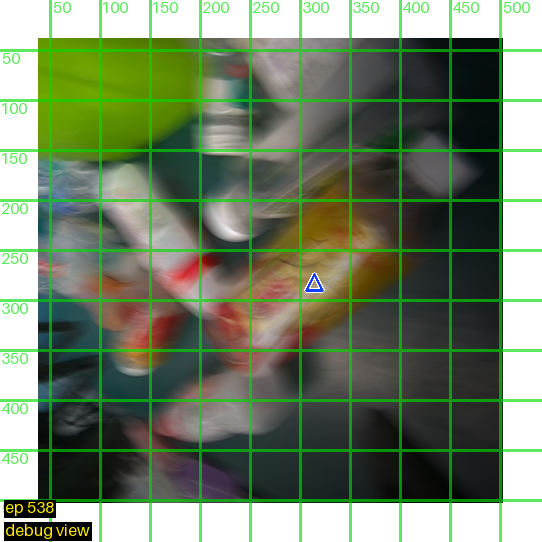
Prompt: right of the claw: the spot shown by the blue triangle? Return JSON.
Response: {"estimate": true}

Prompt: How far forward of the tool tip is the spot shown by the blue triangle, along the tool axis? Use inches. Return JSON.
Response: {"estimate_in": 3}

